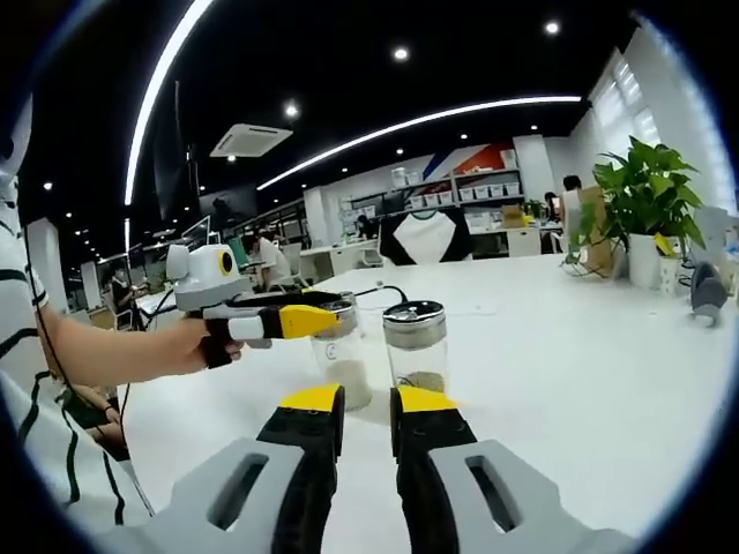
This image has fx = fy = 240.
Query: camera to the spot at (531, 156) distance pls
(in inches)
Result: It's roughly 143 in from the lens.
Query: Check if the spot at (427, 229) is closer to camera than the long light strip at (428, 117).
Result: yep
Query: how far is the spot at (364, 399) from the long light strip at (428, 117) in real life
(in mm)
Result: It comes to 3912 mm.
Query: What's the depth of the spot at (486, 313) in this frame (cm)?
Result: Looks like 44 cm.
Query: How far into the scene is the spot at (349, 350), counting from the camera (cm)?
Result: Around 23 cm.
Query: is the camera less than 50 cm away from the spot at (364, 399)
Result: yep
